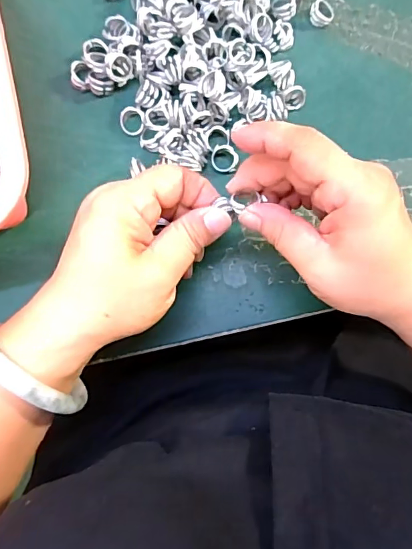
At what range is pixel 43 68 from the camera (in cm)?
32.4

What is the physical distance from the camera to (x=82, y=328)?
22.2 cm

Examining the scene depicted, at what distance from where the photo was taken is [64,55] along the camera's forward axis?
0.324 metres

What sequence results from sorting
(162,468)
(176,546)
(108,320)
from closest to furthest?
(176,546) < (162,468) < (108,320)

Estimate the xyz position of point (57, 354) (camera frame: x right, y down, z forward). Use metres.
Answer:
(-0.070, 0.039, 0.224)

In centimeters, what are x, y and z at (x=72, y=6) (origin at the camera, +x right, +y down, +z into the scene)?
(-9.3, -19.1, 33.1)

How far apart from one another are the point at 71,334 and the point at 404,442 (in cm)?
16.4

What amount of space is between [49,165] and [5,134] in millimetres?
79

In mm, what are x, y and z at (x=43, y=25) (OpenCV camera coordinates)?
(-112, -175, 330)

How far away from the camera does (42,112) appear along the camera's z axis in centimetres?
31.8

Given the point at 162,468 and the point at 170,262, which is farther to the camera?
the point at 170,262

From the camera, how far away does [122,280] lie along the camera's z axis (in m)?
0.218

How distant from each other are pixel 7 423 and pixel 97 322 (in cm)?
6.8

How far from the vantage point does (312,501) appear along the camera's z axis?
17.6cm

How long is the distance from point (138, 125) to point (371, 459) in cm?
25.0

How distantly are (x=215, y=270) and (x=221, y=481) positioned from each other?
13.6 centimetres

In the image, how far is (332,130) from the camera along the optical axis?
305 millimetres

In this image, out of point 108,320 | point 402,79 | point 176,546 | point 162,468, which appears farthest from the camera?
point 402,79

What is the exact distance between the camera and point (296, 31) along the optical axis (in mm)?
317

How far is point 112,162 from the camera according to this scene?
1.023 ft

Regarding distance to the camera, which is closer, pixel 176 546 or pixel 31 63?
pixel 176 546

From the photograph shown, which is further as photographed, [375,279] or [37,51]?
[37,51]

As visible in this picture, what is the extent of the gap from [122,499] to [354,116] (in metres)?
0.274
